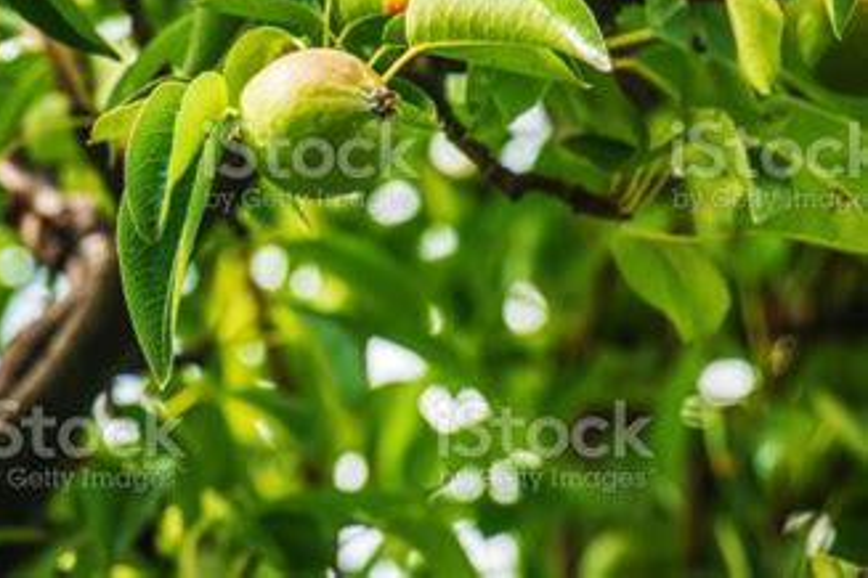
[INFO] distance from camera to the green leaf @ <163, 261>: 94.1 cm.
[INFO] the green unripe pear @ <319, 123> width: 3.9 cm.
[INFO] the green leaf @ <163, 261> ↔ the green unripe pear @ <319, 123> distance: 6.2 cm.
